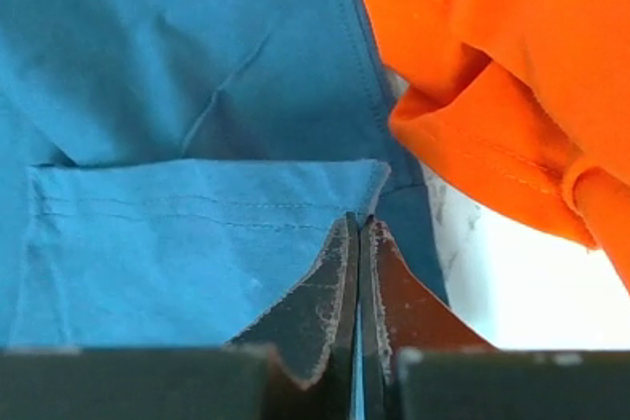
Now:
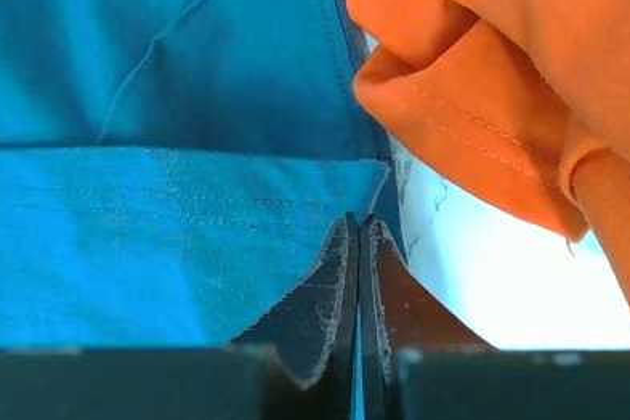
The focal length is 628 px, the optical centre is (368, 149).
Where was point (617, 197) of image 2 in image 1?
[610, 207]
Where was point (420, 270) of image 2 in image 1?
[459, 283]
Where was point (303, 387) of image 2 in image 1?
on the gripper
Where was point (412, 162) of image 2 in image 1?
[446, 187]
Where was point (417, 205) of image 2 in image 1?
[453, 225]
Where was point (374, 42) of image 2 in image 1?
[405, 84]
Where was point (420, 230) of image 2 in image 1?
[458, 247]
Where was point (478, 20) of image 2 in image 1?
[490, 61]
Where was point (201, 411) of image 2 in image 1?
on the gripper
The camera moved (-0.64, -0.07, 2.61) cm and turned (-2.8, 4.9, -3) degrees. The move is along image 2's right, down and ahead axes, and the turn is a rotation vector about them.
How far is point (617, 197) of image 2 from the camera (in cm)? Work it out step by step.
Same point in image 1: (610, 207)
Lens distortion: small
Without the rotation = (610, 207) rotated by (2.8, -4.9, 3) degrees = (547, 186)
Disparity in x = 547 - 617 = -70 px
Pixels from centre = 547 - 368 = 179 px
Depth = (focal length * move right - pixels from centre * move ahead) / disparity = (628 * (-0.64) - 179 * 2.61) / (-70) = (-401.92 - 467.19) / (-70) = -869.11 / (-70) = 12.4 cm
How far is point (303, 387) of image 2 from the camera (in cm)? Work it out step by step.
Same point in image 1: it moves with the camera, so can't triangulate
Estimated depth: about 4.0 cm
